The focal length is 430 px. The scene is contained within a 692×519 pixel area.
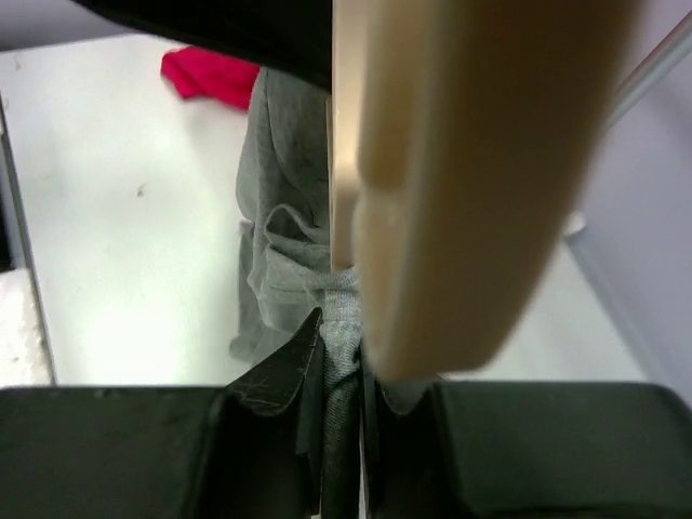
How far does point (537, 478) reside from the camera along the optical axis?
2.9 centimetres

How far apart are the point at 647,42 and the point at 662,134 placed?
0.354 feet

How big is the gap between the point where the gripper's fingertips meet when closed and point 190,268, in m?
0.432

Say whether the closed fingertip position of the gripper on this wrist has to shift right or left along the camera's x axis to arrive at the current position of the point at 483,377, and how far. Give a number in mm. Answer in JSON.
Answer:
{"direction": "right", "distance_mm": 183}

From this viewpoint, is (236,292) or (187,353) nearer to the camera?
(187,353)

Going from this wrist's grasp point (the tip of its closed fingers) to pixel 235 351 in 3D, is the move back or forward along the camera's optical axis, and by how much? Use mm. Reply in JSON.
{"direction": "forward", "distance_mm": 353}

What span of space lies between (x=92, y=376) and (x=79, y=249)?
0.159 m

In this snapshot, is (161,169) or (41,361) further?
(161,169)

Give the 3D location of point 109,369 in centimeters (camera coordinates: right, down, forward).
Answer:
(-26.2, 12.6, 47.7)

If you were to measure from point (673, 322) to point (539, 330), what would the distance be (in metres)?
0.171

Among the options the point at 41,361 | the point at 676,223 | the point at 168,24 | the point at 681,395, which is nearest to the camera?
the point at 168,24

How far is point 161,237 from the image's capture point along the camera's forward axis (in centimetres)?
54.6

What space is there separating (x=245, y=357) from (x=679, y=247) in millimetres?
551

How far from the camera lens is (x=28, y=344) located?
471mm

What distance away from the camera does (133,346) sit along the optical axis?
490mm

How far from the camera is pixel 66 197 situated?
1.786ft

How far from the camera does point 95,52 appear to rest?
63.8 cm

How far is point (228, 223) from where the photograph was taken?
569 mm

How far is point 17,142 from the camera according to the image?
22.09 inches

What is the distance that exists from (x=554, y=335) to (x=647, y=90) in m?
0.361

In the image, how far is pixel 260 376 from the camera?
8.5cm

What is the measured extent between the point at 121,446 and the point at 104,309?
1.775 ft

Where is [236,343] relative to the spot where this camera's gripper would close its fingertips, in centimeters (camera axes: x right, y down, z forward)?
(-12.6, 8.1, 35.7)

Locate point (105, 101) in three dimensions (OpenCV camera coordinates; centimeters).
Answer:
(-34.2, -22.6, 60.8)

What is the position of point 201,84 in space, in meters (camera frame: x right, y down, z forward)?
(-0.205, -0.252, 0.618)

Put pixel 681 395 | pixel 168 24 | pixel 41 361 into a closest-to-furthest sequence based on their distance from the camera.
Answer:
pixel 168 24
pixel 41 361
pixel 681 395

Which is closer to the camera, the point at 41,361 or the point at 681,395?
the point at 41,361
